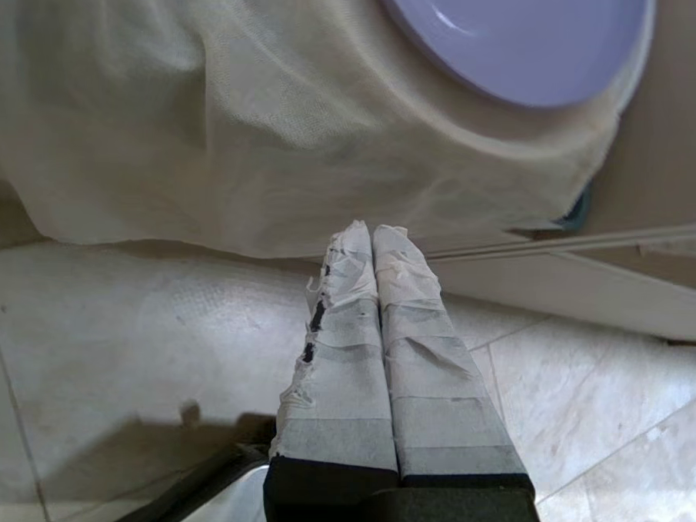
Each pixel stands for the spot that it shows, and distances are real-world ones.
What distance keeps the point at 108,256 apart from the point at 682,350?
1256 mm

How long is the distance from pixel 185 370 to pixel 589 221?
20.30 inches

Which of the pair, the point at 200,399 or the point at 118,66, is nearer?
the point at 118,66

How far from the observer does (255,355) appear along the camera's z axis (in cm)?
69.6

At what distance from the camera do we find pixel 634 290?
1.802 feet

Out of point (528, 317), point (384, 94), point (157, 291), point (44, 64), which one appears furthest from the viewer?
point (528, 317)

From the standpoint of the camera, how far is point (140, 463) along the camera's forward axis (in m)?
0.614

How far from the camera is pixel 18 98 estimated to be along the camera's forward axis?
7.95 inches

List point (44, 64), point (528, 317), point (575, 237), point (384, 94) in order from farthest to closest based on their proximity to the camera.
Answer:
1. point (528, 317)
2. point (575, 237)
3. point (384, 94)
4. point (44, 64)

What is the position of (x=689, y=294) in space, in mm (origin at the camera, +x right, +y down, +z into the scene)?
(363, 36, 541)

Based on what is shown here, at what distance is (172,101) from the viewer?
8.60 inches

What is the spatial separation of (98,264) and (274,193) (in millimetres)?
417

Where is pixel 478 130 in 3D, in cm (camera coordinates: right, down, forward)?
(6.6, -6.6, 25.9)

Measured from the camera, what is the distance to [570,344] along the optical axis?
0.979 meters

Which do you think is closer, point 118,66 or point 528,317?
point 118,66

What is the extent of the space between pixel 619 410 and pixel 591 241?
0.896 metres

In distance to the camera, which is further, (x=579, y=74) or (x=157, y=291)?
(x=157, y=291)

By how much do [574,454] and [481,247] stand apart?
0.779 metres

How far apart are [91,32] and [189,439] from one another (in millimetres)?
571

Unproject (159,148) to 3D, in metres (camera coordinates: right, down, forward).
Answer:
(-0.093, -0.055, 0.244)

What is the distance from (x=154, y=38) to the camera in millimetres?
202

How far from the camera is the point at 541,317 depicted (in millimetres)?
938

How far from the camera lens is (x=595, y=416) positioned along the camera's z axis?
3.390 feet
